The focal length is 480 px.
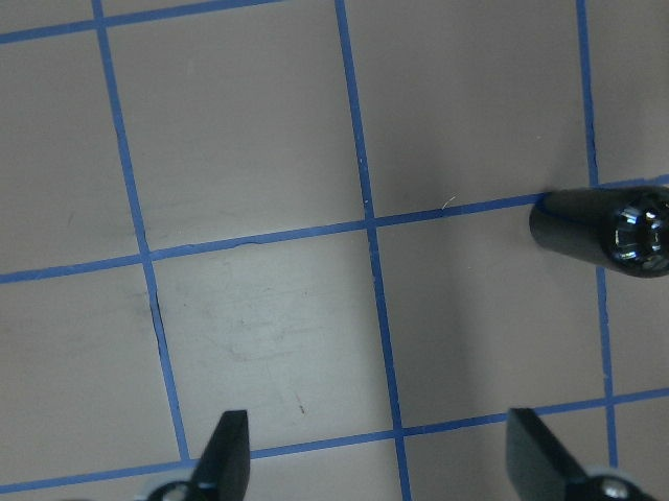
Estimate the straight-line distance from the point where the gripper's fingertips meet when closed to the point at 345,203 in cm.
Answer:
36.7

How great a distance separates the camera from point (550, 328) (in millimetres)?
533

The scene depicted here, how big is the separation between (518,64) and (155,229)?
1.364 feet

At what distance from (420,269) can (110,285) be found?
0.33 meters

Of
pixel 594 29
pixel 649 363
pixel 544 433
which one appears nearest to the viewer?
pixel 544 433

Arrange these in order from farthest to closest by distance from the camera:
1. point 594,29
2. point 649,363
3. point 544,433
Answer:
point 649,363 > point 594,29 > point 544,433

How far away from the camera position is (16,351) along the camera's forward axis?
1.716 ft

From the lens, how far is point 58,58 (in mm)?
487

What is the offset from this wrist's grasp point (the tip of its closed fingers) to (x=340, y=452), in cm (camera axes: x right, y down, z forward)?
(-1.1, 17.1, 38.6)

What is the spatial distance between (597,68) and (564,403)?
36.5 centimetres

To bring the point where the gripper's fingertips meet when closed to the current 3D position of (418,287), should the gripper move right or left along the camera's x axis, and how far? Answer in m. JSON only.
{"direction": "right", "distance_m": 0.074}

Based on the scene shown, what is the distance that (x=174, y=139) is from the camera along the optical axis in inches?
19.66

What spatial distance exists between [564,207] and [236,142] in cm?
32.8

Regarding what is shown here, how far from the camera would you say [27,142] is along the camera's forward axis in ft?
1.63

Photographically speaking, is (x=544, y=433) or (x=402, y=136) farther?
(x=402, y=136)

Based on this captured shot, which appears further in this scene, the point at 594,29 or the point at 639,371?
the point at 639,371

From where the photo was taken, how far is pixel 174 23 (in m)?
0.49

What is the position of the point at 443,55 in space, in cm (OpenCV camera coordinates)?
(10.7, -19.9, 49.5)

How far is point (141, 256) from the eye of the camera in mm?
514

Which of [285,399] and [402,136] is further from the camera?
[285,399]

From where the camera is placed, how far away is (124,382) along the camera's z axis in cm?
53.0

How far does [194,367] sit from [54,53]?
1.166ft

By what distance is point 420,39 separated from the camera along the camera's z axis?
492mm

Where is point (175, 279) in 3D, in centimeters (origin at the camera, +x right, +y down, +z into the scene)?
(-17.6, 3.2, 51.8)

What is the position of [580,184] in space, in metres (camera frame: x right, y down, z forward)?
(0.257, -0.070, 0.515)

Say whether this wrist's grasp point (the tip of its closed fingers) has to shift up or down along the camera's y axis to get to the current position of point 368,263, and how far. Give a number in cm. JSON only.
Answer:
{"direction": "up", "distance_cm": 4.3}

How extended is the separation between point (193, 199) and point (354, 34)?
23.7cm
